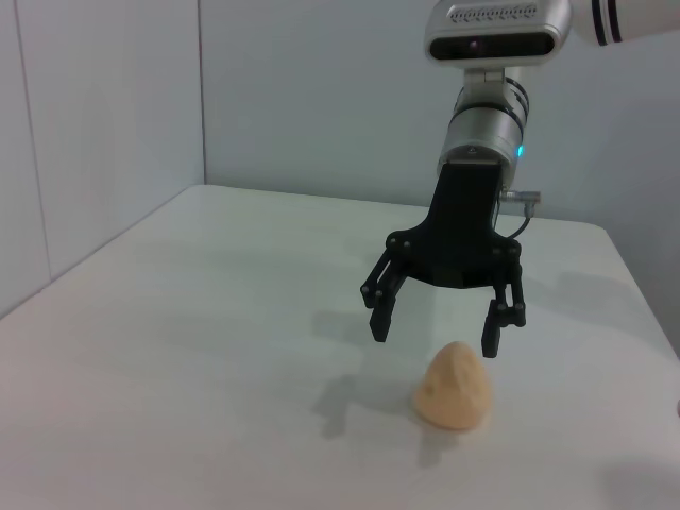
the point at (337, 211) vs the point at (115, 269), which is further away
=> the point at (337, 211)
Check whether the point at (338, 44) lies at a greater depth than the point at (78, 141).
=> yes
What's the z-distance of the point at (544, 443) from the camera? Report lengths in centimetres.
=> 46 cm
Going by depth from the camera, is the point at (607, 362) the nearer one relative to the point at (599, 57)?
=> yes
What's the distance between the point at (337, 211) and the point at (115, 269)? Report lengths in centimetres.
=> 32 cm
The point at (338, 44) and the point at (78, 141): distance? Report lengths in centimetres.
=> 37 cm
